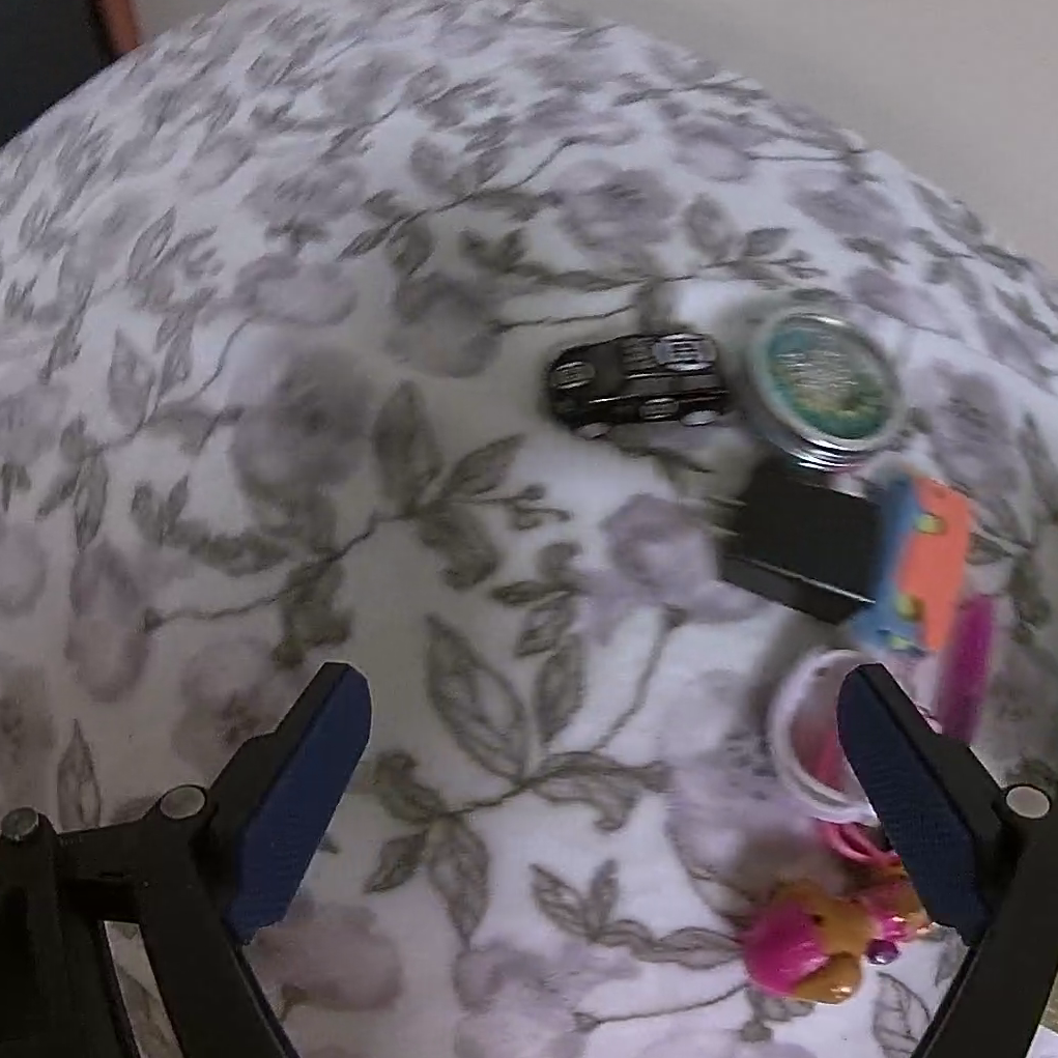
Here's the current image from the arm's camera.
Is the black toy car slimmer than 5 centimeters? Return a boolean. true
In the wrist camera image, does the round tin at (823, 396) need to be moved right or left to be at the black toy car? left
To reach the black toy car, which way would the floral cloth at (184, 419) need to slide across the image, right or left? right
